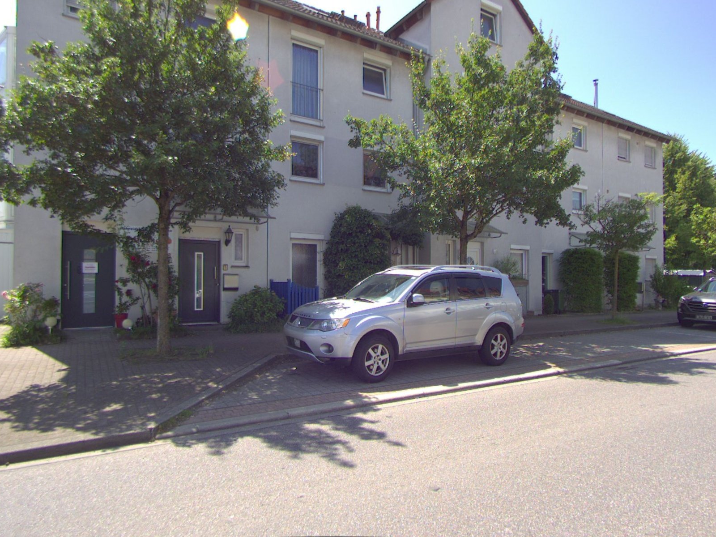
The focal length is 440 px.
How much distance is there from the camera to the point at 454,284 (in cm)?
798

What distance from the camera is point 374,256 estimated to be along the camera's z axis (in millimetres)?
11850

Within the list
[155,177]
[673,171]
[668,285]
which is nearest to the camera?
[155,177]

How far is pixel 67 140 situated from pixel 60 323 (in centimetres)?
478

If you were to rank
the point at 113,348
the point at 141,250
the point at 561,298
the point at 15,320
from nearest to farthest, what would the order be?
the point at 113,348
the point at 15,320
the point at 141,250
the point at 561,298

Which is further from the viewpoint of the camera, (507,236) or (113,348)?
(507,236)

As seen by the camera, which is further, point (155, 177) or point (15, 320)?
point (15, 320)

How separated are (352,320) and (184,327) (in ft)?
16.4

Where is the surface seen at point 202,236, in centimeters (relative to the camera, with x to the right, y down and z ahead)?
(-394, -79, 1101)

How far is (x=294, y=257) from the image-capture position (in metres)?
12.5

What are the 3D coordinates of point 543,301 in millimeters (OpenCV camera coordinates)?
(6838, 1174, 16667)

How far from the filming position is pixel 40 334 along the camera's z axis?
26.1 feet

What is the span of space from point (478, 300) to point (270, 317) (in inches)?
203

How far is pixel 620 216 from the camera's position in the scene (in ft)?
47.2

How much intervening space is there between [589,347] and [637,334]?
10.9 ft

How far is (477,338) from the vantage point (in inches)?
301

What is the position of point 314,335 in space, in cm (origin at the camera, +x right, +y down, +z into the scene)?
(-62, 91, 618)

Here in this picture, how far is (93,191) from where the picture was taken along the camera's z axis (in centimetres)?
584

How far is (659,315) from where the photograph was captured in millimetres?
16022

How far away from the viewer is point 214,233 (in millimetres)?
11150

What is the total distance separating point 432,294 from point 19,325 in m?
7.58

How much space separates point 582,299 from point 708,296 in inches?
159

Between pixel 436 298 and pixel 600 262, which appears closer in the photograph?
pixel 436 298
